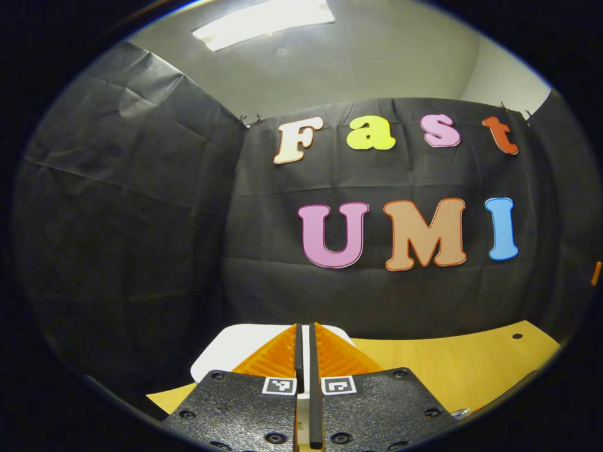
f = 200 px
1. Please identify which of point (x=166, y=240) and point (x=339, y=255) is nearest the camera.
Point (x=166, y=240).
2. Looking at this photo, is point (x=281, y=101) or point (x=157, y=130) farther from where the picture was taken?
Point (x=281, y=101).
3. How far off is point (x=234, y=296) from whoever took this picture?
Roughly 955 millimeters.
